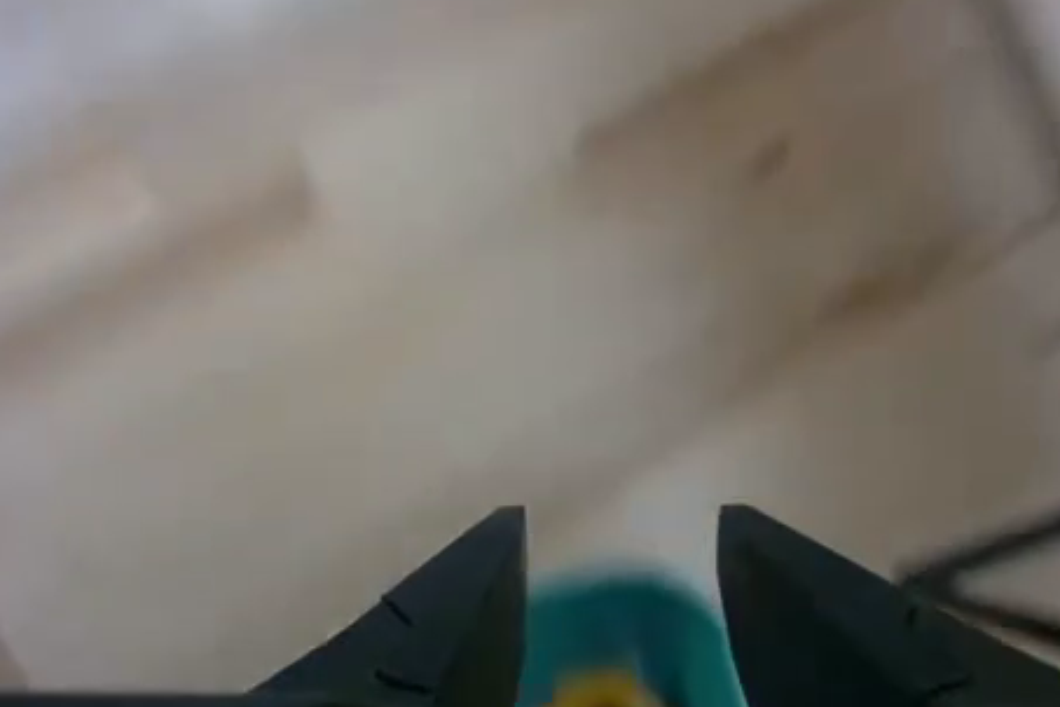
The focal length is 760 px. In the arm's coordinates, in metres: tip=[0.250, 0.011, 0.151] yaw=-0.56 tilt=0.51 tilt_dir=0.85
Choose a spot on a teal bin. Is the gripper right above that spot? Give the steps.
Teal bin: at (628, 623)
Where the gripper would land: (547, 525)
Error right in the image ≈ 0.029 m
Error up in the image ≈ -0.035 m
Image right, in the arm's axes = (cos(yaw), sin(yaw)) = (cos(-0.56), sin(-0.56)) = (0.847, -0.531)
Image up, in the arm's axes = (-sin(yaw), cos(yaw)) = (0.531, 0.847)
Move = error right × image right + error up × image up = 0.029 × (0.847, -0.531) + (-0.035) × (0.531, 0.847) = (0.006, -0.045) m
Goal = tip + move = (0.250, 0.011) + (0.006, -0.045) = (0.256, -0.034) m
Distance to move = √(0.006² + (-0.045)²) = 0.045 m
Lined up (within 0.02 m)? 0.045 ≥ 0.02, so no
